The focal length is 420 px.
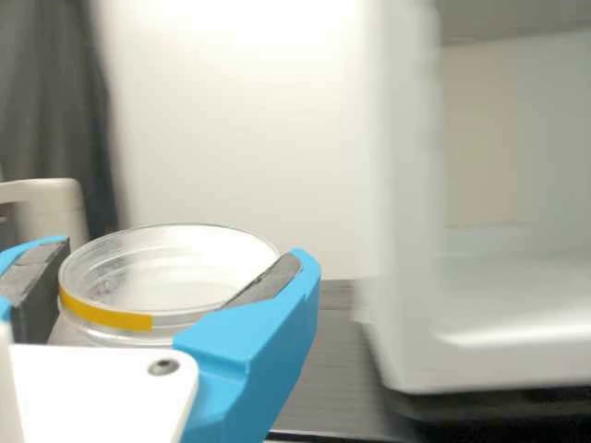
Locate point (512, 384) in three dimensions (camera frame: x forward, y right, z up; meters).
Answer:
(0.282, 0.147, -0.110)

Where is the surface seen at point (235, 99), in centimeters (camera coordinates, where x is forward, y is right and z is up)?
(111.7, -15.9, 32.6)

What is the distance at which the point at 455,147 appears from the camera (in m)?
0.552

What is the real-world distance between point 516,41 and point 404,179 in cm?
36.9

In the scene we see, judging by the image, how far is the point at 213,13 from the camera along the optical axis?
1.099 meters

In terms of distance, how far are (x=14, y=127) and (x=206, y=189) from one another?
0.474 metres

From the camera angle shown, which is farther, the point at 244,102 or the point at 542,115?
the point at 244,102

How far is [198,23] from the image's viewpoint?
3.649 ft

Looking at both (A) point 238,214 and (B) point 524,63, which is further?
(A) point 238,214

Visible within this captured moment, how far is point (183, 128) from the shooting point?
116.5cm

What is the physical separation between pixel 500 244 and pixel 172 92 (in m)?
0.940

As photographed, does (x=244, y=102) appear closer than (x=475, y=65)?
No

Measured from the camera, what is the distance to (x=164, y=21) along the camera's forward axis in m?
1.132

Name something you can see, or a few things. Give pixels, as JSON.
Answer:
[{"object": "yellow strip", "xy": [107, 315]}]

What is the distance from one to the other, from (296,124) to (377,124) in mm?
830

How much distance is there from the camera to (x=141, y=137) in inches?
47.33

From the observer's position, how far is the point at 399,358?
29.3cm

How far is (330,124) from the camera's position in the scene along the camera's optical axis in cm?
106.3
